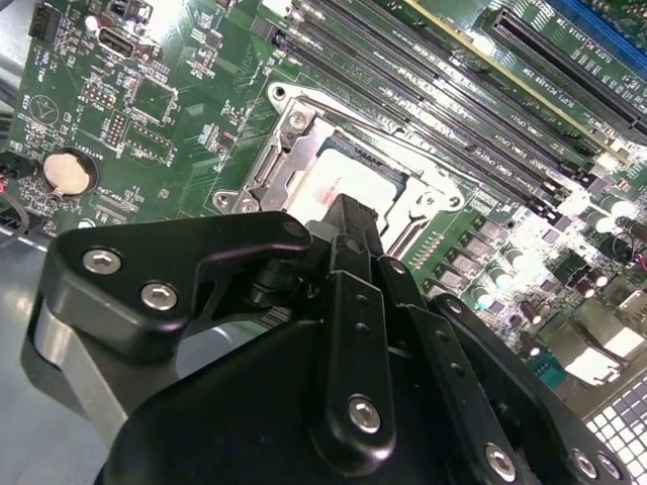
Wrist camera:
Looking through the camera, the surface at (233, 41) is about 163 mm away.
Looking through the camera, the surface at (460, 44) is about 162 mm away.
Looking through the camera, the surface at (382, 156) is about 179 mm away.
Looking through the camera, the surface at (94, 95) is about 172 mm away.
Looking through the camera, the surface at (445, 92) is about 169 mm away.
